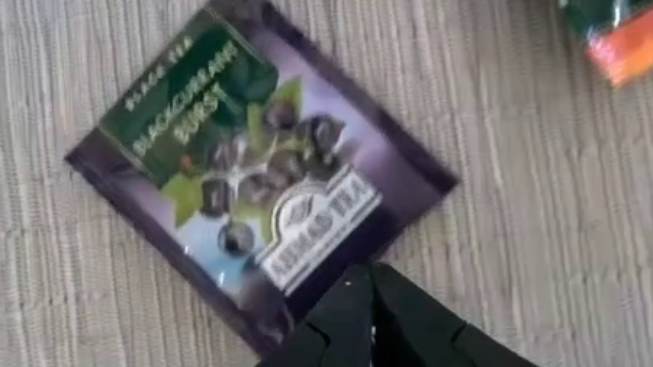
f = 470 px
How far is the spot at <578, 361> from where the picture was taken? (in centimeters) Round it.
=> About 10 centimeters.
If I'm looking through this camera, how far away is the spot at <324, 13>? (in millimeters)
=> It's roughly 116 millimeters from the lens.
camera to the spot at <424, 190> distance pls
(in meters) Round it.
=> 0.11 meters, roughly.
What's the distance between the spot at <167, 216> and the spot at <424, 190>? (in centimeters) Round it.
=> Straight line: 6 centimeters.
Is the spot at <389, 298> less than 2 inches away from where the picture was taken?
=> no
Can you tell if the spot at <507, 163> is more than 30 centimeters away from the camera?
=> no
